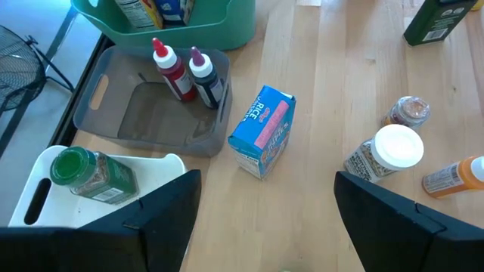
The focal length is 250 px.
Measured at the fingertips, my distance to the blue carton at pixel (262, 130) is 13 cm.
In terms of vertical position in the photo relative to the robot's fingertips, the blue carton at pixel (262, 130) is further up.
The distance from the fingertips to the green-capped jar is 24 cm.
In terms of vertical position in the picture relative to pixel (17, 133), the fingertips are further down.
